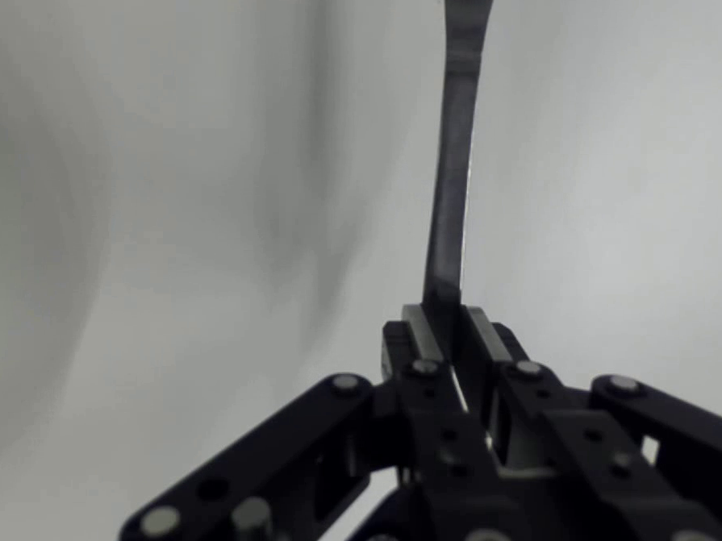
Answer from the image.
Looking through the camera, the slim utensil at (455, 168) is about 15.9cm away.
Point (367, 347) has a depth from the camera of 22.3cm.
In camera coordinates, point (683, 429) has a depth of 10.6cm.
